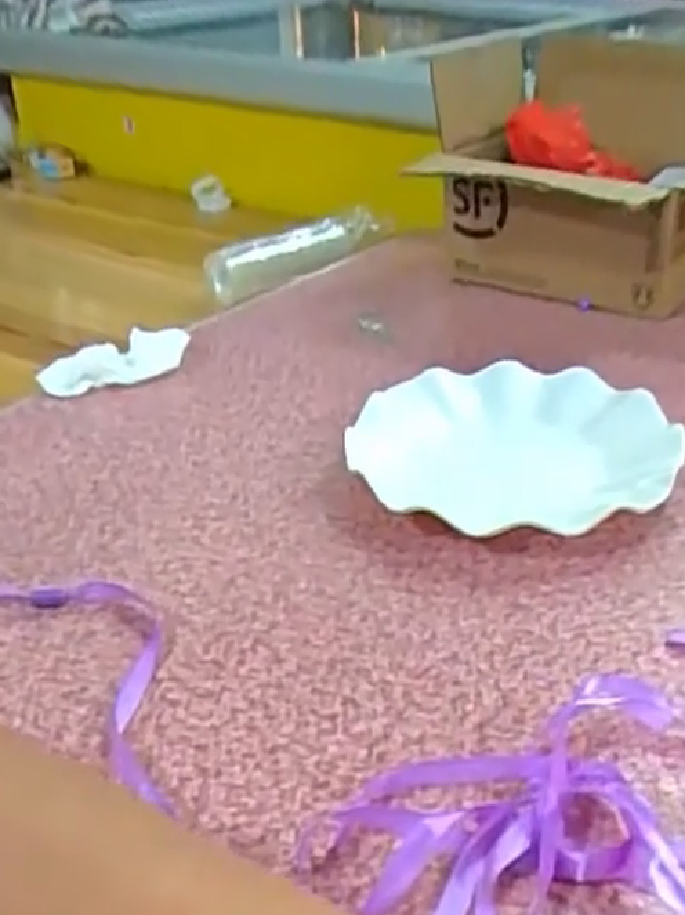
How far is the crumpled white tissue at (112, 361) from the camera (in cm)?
70.2
